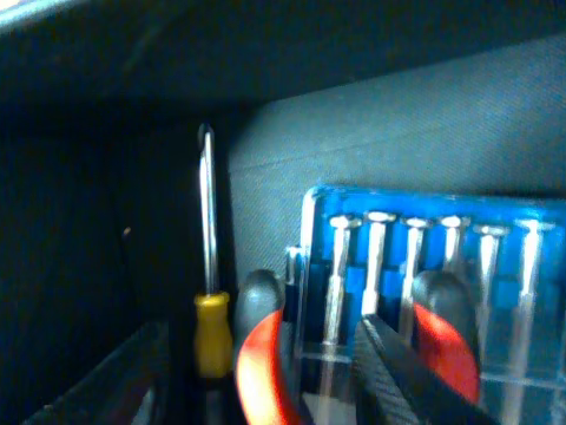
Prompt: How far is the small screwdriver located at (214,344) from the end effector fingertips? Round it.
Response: Close to 0.02 m.

